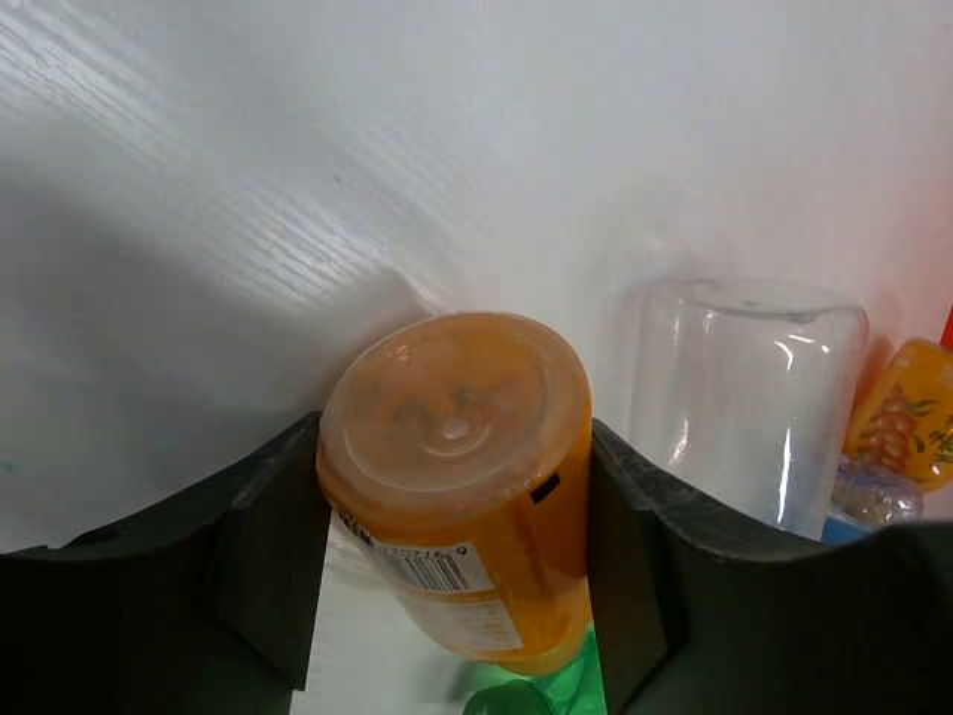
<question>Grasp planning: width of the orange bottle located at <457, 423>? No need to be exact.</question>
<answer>Best guess: 5 cm.</answer>
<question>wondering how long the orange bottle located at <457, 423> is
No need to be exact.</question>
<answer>8 cm or so.</answer>
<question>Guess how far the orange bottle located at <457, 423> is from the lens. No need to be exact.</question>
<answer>I'd estimate 12 cm.</answer>
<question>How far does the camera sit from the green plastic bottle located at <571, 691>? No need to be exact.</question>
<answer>About 24 cm.</answer>
